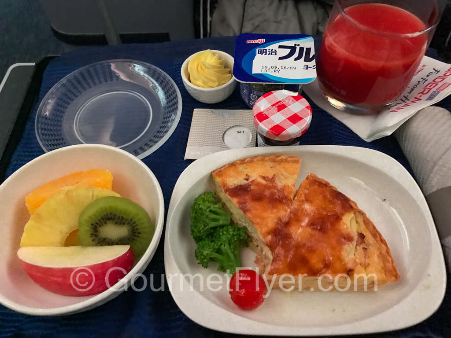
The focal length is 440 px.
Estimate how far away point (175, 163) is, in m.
0.372
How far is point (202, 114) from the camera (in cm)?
39.6
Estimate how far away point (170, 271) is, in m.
0.293
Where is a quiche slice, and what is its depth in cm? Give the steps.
Pixel: (327, 244)
Edge pixels: (279, 223), (398, 273)
Size in the image = sqrt((398 - 279)^2 + (273 - 223)^2) = 129 px
Real size: about 8.8 cm
Distance = focal length * real size / size in the image = 440 * 8.8 / 129 = 30.0 cm
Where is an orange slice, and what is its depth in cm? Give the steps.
Pixel: (68, 183)
Edge pixels: (25, 200), (111, 173)
Size in the image = sqrt((111 - 25)^2 + (200 - 173)^2) = 90 px
Real size: about 6.3 cm
Distance = focal length * real size / size in the image = 440 * 6.3 / 90 = 30.8 cm
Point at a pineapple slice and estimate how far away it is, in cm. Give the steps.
Pixel: (60, 216)
Edge pixels: (21, 246), (106, 189)
Size in the image = sqrt((106 - 21)^2 + (246 - 189)^2) = 102 px
Real size: about 6.6 cm
Distance = focal length * real size / size in the image = 440 * 6.6 / 102 = 28.5 cm
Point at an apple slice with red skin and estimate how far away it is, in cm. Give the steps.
Pixel: (76, 267)
Edge pixels: (23, 267), (132, 266)
Size in the image = sqrt((132 - 23)^2 + (267 - 266)^2) = 109 px
Real size: about 6.7 cm
Distance = focal length * real size / size in the image = 440 * 6.7 / 109 = 27.0 cm
